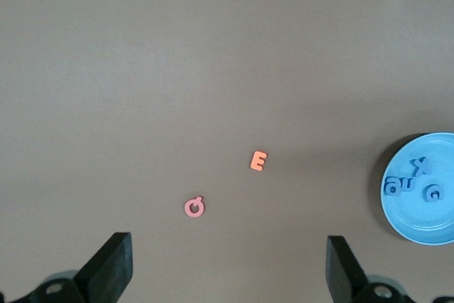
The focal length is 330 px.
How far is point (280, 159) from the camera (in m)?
0.576
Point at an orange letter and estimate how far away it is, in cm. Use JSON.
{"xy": [258, 160], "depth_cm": 56.8}
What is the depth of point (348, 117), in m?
0.569
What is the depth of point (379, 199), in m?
0.588
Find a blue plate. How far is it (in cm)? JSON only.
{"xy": [439, 180], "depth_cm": 57.8}
